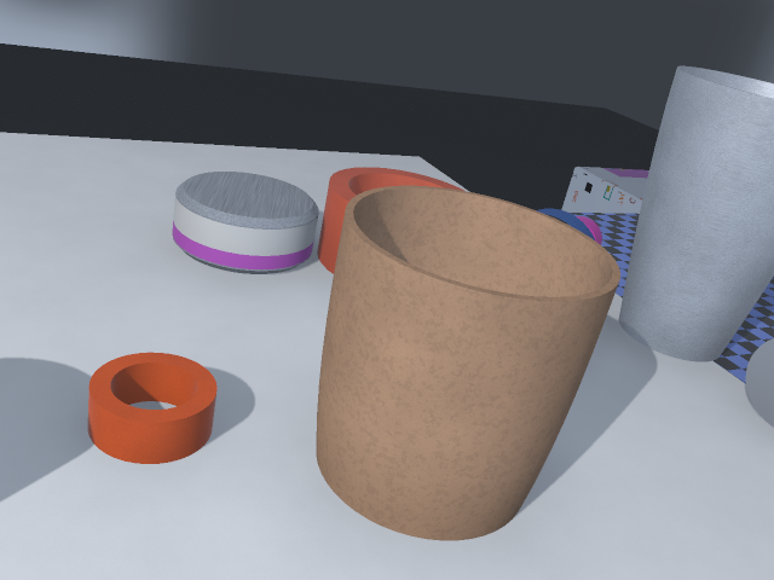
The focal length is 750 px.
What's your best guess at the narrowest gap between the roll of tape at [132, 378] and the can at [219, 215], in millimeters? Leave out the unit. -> 122
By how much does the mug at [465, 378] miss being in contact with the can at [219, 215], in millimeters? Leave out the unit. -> 92
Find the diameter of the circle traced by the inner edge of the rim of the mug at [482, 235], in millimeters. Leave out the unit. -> 93
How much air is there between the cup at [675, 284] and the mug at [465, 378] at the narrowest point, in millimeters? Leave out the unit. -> 141
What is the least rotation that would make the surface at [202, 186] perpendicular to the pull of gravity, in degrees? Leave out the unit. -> 0
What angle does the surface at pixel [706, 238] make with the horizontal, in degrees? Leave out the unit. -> 83
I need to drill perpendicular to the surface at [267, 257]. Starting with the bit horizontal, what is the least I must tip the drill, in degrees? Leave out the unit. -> 0
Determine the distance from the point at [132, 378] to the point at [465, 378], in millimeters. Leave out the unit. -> 142
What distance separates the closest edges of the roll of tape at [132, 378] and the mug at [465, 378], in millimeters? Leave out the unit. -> 39
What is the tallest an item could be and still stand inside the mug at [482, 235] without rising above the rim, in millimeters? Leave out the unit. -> 98
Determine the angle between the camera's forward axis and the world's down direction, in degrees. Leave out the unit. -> 65
